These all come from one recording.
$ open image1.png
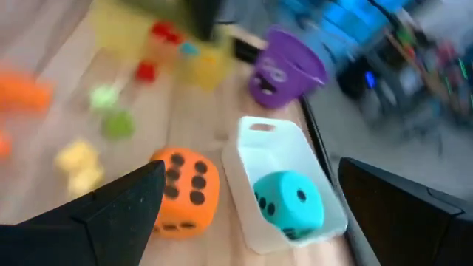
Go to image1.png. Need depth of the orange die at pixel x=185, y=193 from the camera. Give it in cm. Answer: 24.5 cm
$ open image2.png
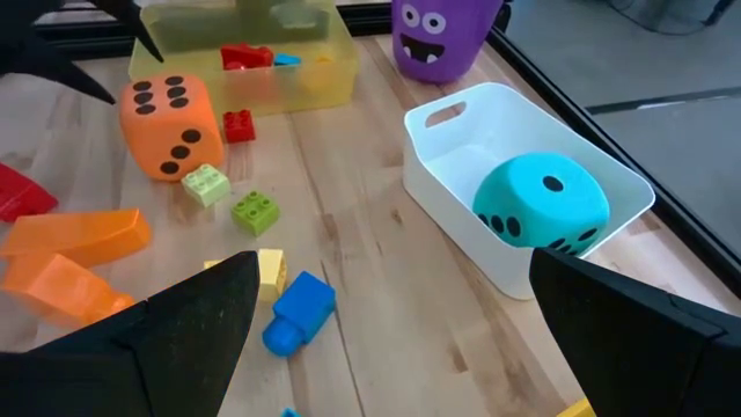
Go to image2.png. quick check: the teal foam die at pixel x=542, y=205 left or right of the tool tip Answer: Right
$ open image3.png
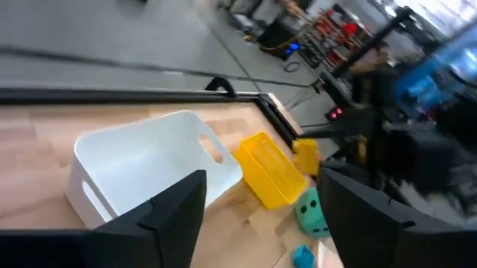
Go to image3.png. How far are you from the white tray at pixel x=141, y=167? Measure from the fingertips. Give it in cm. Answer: 29.3 cm
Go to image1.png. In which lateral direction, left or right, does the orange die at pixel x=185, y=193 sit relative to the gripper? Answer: Left
